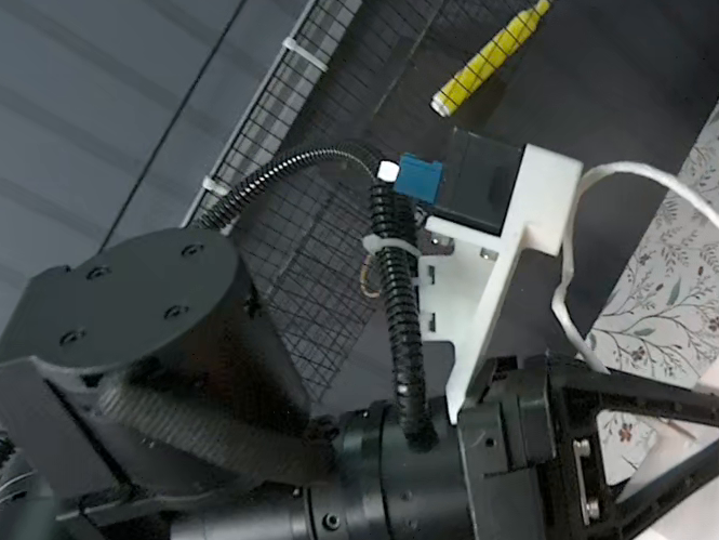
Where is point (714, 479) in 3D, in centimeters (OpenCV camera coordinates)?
(12.2, 6.8, 22.8)

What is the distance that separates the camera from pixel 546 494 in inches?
8.34

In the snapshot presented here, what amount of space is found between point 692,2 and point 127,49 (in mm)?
533

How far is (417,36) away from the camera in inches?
26.28

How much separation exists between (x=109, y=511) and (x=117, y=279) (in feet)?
0.206

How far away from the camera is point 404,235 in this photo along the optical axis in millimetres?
239

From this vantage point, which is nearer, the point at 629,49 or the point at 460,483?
the point at 460,483

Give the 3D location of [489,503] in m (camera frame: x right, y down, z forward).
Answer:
(0.037, 0.062, 0.204)

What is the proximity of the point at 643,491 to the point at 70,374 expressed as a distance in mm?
169

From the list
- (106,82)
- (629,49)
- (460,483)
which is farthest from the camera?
(629,49)

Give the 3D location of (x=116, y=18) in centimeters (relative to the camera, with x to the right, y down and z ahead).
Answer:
(-16.4, -16.9, 63.1)

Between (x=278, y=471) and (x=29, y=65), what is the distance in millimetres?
486

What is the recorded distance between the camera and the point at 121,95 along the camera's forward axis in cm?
64.2

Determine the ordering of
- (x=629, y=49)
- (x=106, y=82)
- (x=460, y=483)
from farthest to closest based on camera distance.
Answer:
(x=629, y=49) > (x=106, y=82) > (x=460, y=483)

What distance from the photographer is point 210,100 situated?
0.654 m

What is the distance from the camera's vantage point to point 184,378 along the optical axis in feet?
0.676

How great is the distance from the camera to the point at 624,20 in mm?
721

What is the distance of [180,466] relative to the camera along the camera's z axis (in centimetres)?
21.9

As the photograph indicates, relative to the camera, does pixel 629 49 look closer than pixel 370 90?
No

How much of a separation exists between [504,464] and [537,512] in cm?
1.7

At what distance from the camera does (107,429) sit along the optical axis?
21.5cm

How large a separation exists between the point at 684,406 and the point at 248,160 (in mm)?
485
